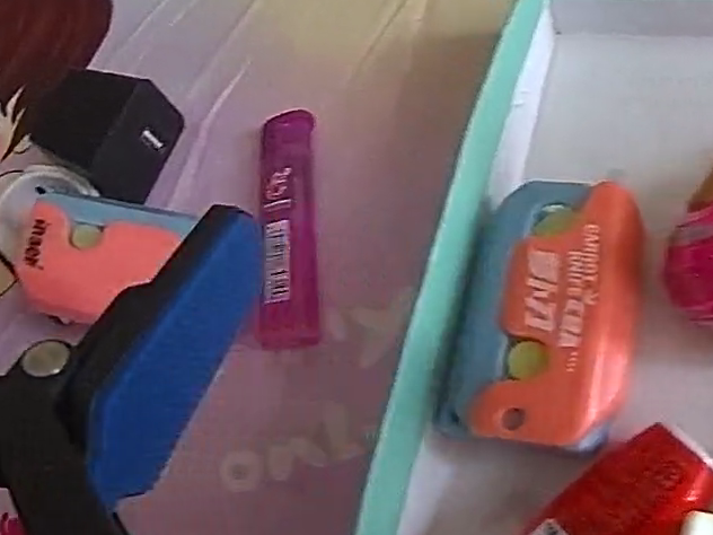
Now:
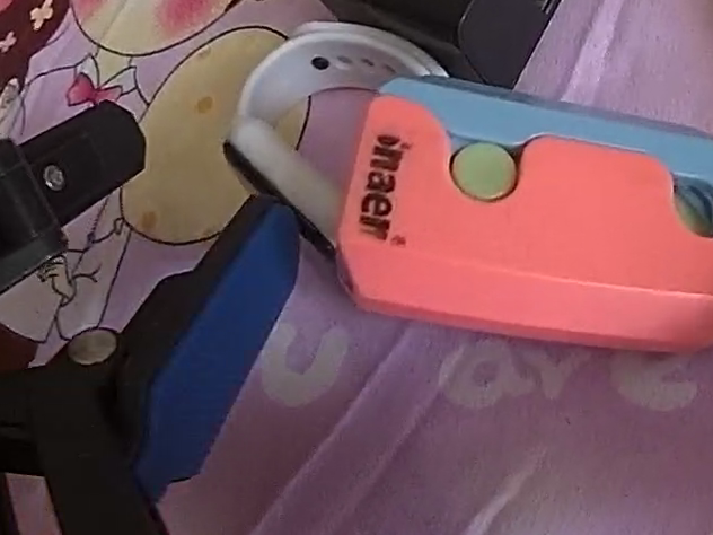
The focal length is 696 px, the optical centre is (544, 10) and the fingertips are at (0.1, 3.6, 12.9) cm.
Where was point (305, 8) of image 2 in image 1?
[41, 157]
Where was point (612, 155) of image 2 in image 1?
[150, 232]
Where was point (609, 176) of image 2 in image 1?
[146, 242]
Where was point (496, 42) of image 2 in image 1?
[121, 174]
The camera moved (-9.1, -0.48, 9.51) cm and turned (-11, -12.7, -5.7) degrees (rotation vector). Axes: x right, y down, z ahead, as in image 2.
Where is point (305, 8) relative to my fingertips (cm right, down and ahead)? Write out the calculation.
In image 1: (41, 157)
Lens distortion: too large to triangulate
Depth ≈ 18.1 cm
Right of the camera ≈ -6.5 cm
Down from the camera ≈ 0.0 cm
From the fingertips = (right, down, depth) - fingertips = (-6.5, 0.0, 18.1) - (0.1, 3.6, 12.9) = (-6.6, -3.6, 5.2) cm
If I closed now, would that point be between the fingertips? no
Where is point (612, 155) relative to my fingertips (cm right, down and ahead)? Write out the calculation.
In image 1: (150, 232)
Lens distortion: too large to triangulate
Depth ≈ 11.2 cm
Right of the camera = (x - centre x) · depth / focal length = (612 - 544) · 11.2 / 696 = 1.1 cm
Down from the camera = (y - centre y) · depth / focal length = (155 - 10) · 11.2 / 696 = 2.3 cm
From the fingertips = (right, down, depth) - fingertips = (1.1, 2.3, 11.2) - (0.1, 3.6, 12.9) = (1.0, -1.3, -1.7) cm
If I closed now, would that point be between the fingertips? maybe
